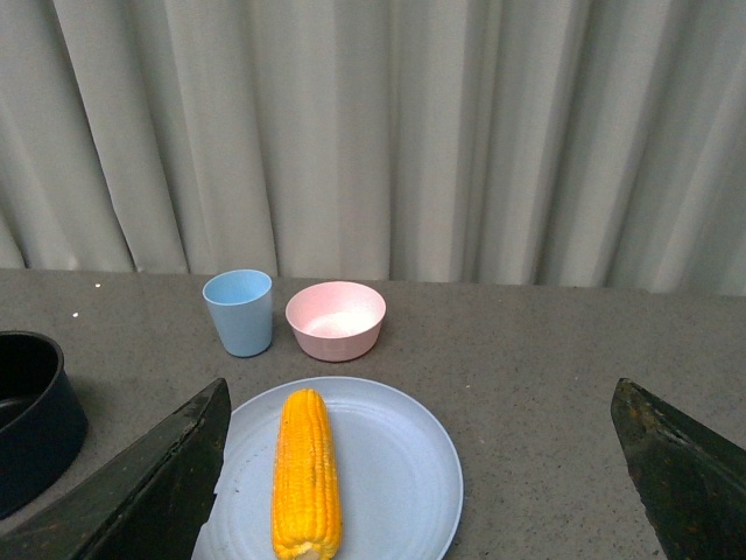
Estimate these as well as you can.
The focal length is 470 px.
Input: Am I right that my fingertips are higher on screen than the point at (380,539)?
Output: yes
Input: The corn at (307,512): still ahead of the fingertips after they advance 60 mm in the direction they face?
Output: yes
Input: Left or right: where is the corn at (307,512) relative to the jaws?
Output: left
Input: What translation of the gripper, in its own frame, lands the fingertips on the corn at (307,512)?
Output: 55 mm to the left; 232 mm down; 126 mm forward
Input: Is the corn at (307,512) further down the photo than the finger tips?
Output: yes
